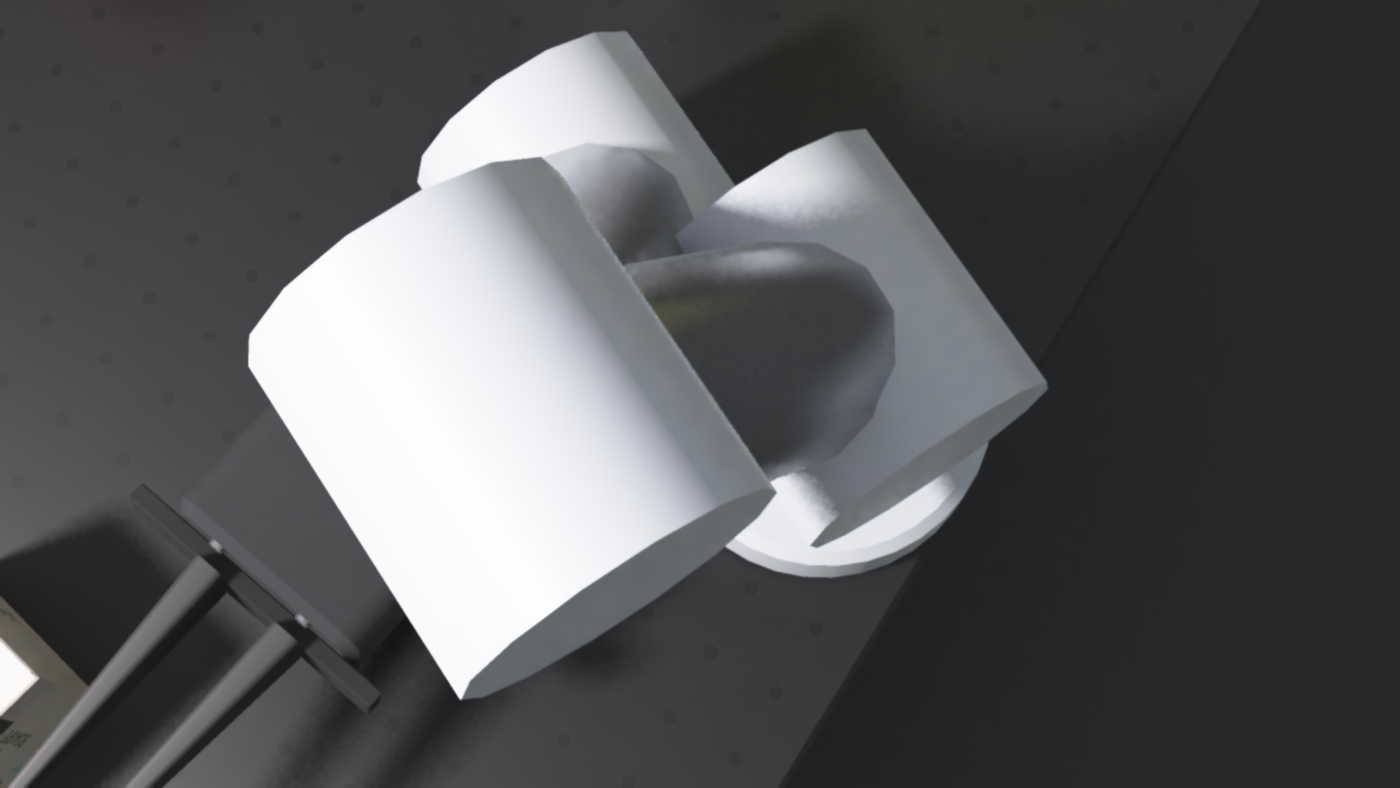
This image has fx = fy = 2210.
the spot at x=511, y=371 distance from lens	47.6 cm.
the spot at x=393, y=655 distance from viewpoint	75.5 cm.
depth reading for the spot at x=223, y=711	65.0 cm.
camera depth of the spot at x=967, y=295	64.3 cm.
